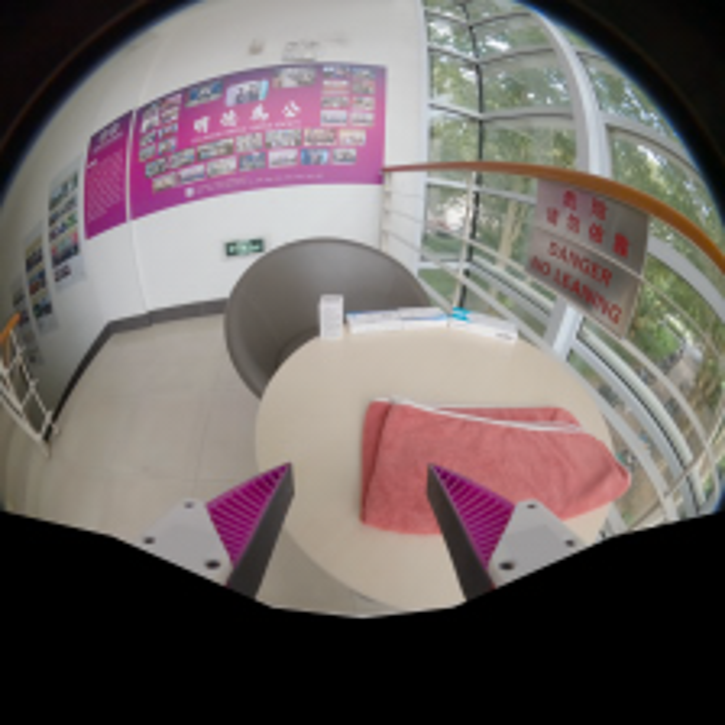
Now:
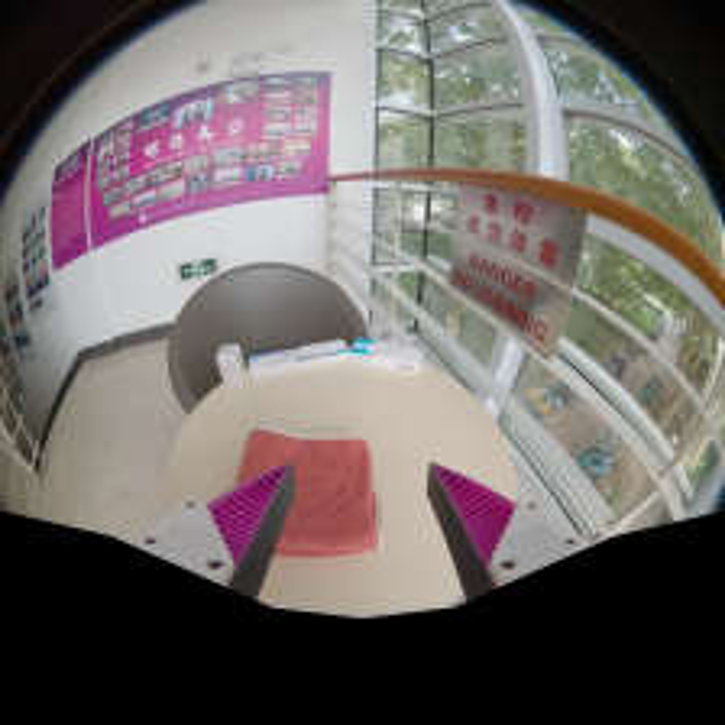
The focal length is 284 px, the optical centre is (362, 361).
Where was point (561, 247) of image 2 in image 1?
[631, 241]
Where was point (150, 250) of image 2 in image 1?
[195, 225]
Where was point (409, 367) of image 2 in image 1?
[507, 337]
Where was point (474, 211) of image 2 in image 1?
[553, 205]
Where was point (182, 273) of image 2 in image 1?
[228, 251]
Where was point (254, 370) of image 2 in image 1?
[353, 326]
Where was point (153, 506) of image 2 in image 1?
[183, 485]
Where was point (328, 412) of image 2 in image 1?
[443, 369]
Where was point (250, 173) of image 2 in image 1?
[305, 156]
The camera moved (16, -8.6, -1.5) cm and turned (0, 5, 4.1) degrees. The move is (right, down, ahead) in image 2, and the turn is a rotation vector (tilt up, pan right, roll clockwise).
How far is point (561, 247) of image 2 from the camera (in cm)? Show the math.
Same point in image 1: (631, 241)
Lens distortion: too large to triangulate
Estimated depth ≈ 40.1 cm
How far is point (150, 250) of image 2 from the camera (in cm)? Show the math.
Same point in image 1: (195, 225)
Lens distortion: too large to triangulate
Estimated depth ≈ 168.6 cm
